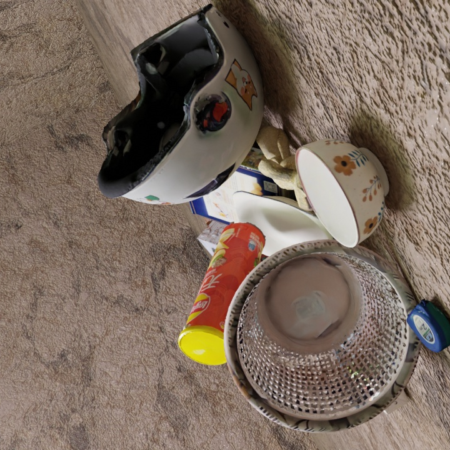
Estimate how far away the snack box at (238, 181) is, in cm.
90.7
